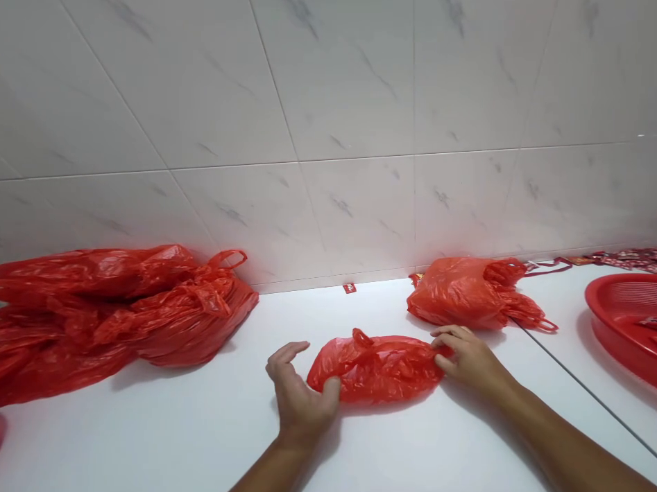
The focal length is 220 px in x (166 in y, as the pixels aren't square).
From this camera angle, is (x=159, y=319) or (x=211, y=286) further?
(x=211, y=286)

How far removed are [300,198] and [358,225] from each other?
6.21 inches

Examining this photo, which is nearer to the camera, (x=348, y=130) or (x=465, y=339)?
(x=465, y=339)

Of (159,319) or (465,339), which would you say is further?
(159,319)

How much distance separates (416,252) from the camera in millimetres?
612

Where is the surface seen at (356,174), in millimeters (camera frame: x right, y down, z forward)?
(66, -214, 492)

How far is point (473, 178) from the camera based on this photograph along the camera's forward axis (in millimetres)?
466

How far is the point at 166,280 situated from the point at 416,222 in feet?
2.00

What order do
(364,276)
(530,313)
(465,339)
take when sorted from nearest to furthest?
(465,339) < (530,313) < (364,276)

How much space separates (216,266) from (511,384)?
0.67 metres

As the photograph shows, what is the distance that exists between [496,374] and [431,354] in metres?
0.10

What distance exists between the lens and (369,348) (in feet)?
1.09

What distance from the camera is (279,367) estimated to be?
0.32 m

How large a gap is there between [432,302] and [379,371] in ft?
0.60

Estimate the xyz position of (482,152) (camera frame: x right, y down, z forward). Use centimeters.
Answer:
(34.9, -28.9, 43.4)

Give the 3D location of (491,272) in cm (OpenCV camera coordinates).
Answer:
(38.5, 8.6, 44.6)

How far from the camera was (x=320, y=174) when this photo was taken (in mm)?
501

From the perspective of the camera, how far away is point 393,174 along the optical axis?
48.1cm

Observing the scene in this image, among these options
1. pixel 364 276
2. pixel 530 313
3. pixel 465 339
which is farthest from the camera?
pixel 364 276

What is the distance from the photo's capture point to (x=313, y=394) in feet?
0.96

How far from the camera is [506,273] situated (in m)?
0.45

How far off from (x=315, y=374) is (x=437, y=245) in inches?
19.48

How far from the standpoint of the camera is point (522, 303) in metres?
0.39
